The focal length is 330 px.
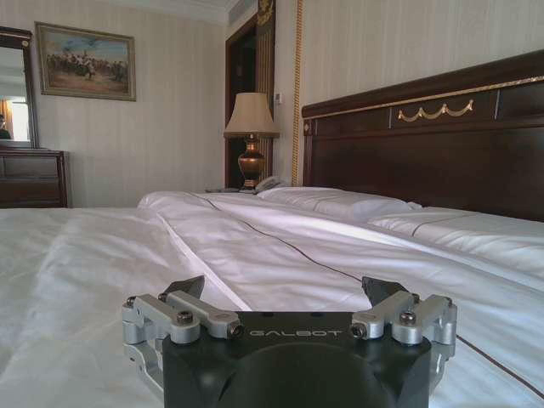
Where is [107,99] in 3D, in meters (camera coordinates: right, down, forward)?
(-1.544, -1.027, 3.178)

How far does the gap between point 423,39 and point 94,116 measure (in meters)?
2.905

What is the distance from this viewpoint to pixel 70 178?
123.42 inches

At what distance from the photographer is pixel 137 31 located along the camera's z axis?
10.545 feet

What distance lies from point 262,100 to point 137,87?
155.5 cm

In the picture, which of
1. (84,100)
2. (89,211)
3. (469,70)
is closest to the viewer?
(469,70)

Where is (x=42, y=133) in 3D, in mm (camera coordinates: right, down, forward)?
(-2047, -659, 2986)

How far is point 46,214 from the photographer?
1258mm

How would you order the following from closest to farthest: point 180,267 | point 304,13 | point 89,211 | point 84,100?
point 180,267 → point 89,211 → point 304,13 → point 84,100

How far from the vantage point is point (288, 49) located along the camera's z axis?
2416mm

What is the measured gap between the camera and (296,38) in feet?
7.589

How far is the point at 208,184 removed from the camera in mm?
3736

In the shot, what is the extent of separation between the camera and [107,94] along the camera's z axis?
10.394 ft

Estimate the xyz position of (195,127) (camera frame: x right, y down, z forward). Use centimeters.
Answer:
(-77.9, -85.8, 358.9)

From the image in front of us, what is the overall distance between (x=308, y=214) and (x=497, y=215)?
24.53 inches

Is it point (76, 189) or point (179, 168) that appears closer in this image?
point (76, 189)

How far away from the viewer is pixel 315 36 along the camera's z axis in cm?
210.6

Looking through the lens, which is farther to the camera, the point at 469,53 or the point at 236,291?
the point at 469,53

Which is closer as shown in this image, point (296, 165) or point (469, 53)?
point (469, 53)

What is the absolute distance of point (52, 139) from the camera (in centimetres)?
302.9

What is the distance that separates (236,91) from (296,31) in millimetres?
1296

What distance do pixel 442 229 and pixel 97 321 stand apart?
817 mm

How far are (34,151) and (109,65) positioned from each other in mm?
1106
